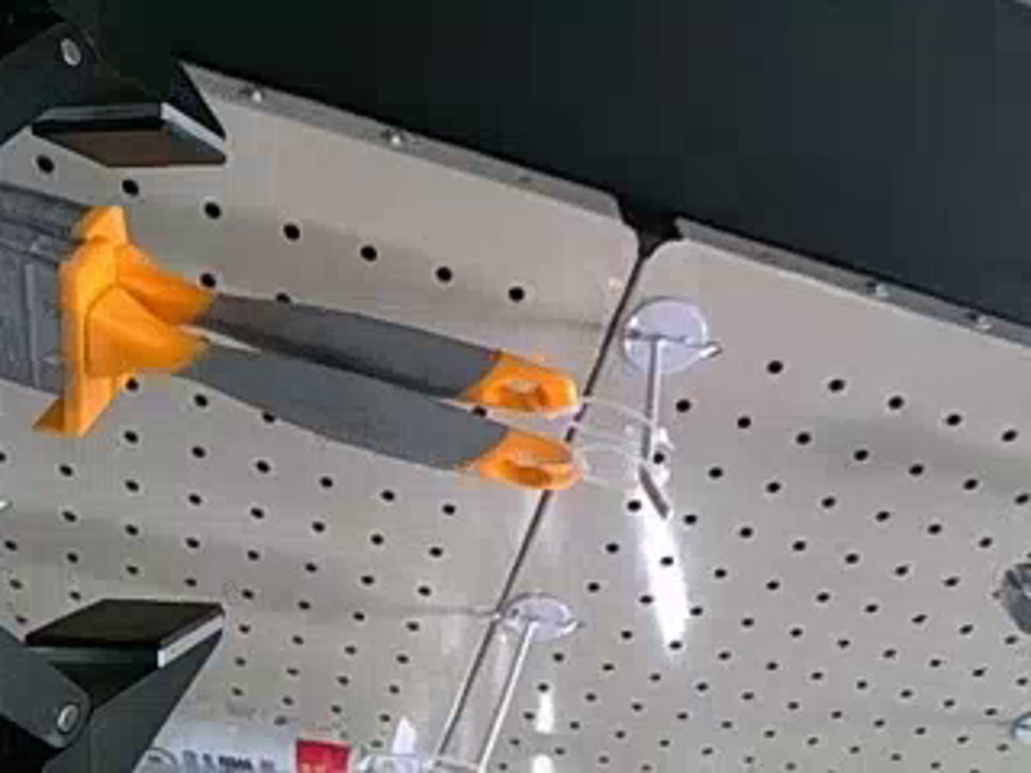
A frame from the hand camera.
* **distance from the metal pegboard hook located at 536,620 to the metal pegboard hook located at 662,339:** 17.7 centimetres
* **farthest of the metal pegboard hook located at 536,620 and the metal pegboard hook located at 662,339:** The metal pegboard hook located at 536,620
